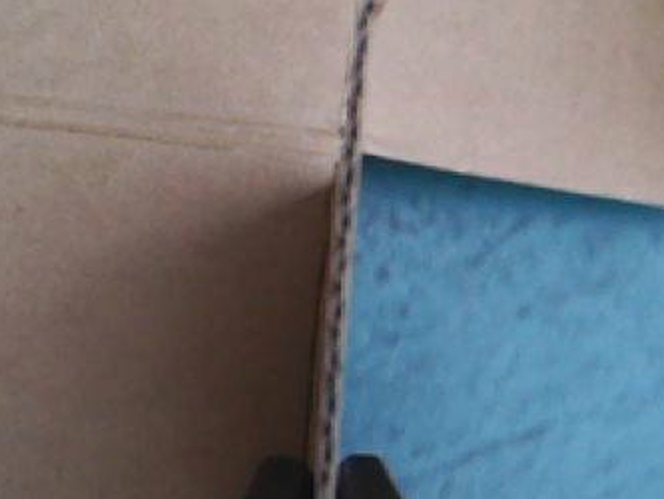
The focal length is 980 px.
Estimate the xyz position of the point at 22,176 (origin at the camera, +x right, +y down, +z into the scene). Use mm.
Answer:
(-62, -15, 198)

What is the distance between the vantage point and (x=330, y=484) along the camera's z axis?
0.350ft

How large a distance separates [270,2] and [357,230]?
0.168ft

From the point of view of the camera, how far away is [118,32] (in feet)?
0.66

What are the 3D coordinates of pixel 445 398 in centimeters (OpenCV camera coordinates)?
(2.5, 3.3, 21.7)

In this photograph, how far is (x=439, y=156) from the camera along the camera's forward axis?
212mm

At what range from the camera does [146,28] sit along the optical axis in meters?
0.20

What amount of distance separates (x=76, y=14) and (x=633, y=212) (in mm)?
129

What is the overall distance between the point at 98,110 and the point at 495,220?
0.09 meters

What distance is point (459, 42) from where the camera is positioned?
0.699 ft

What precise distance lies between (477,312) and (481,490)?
0.129 feet

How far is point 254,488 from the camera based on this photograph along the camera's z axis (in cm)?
10.8

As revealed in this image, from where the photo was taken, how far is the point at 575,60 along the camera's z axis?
21.7cm

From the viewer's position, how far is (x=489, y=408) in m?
0.22

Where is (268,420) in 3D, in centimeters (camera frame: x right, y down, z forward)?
(-1.3, 3.6, 20.4)

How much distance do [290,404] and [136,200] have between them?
53 millimetres

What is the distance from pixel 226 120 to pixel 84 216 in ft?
0.12

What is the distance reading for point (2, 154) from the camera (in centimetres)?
19.7
